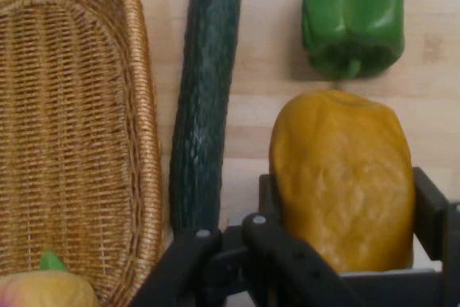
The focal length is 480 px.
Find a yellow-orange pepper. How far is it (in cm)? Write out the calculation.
Position in the image: (341, 167)
Edges: (277, 183), (411, 178)
Size in the image = sqrt((411 - 277)^2 + (183 - 178)^2) = 134 px
True size: about 4.5 cm
Distance from the camera = focal length * true size / size in the image = 480 * 4.5 / 134 = 16.1 cm
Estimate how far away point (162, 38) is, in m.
0.380
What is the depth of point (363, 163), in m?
0.159
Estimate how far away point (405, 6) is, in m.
0.348
